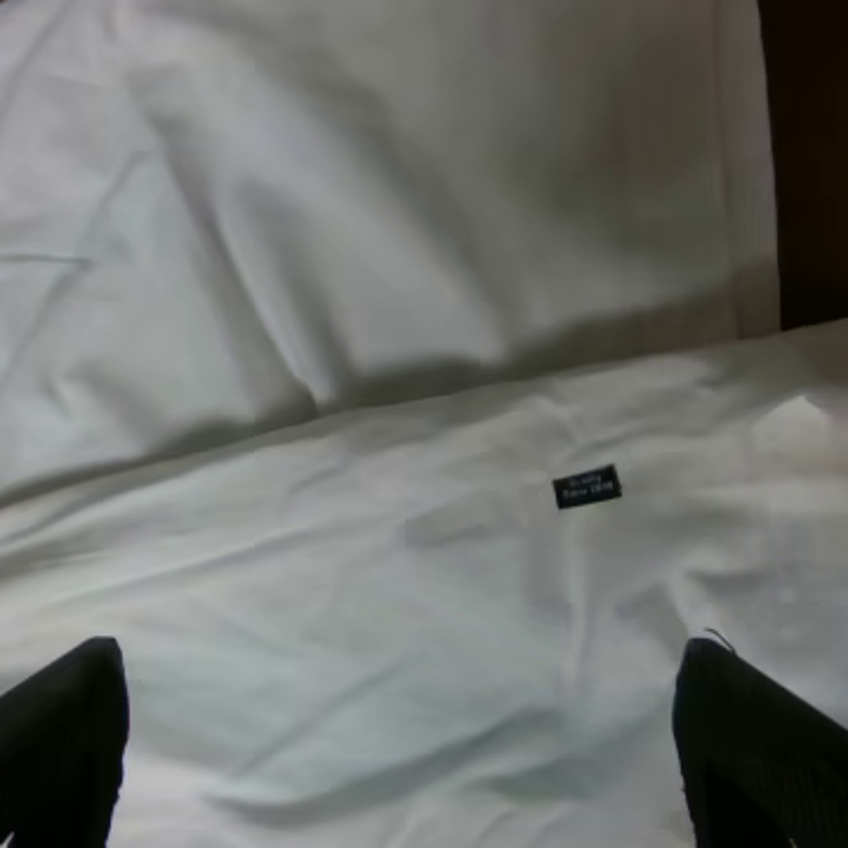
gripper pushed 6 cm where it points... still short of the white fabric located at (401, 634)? yes
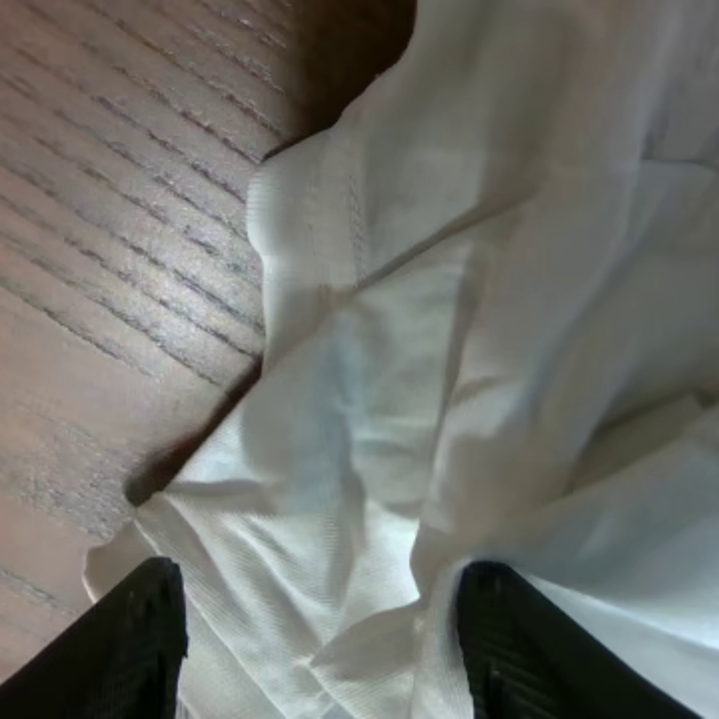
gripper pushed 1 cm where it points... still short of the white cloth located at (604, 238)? yes
